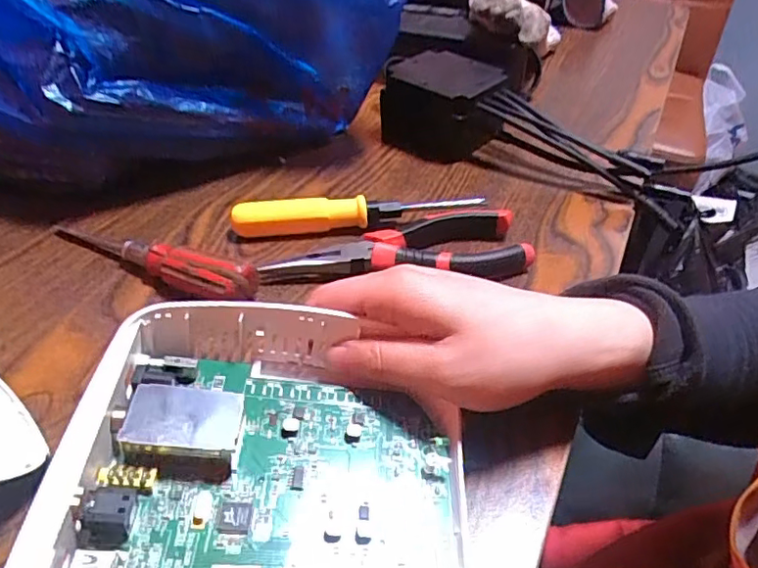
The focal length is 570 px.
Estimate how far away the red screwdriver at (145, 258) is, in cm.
31.2
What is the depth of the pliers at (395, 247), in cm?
33.9
